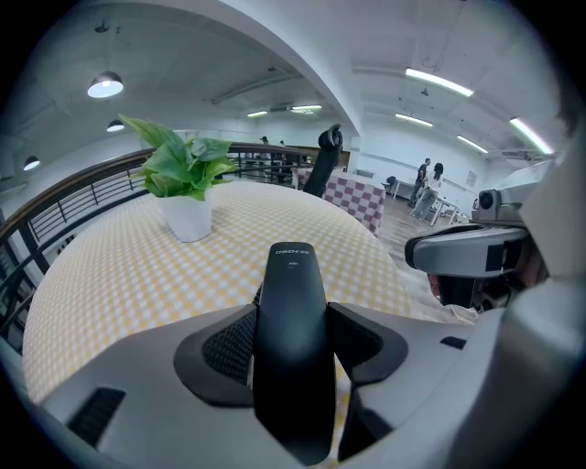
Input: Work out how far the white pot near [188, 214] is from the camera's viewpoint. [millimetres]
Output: 197 millimetres
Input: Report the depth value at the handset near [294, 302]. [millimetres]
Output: 102 millimetres
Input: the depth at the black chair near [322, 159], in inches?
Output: 37.8 inches
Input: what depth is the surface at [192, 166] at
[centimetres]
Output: 18.7 centimetres
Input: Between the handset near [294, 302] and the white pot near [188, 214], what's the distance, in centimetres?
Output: 21.6 centimetres
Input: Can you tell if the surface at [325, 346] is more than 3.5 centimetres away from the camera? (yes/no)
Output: yes
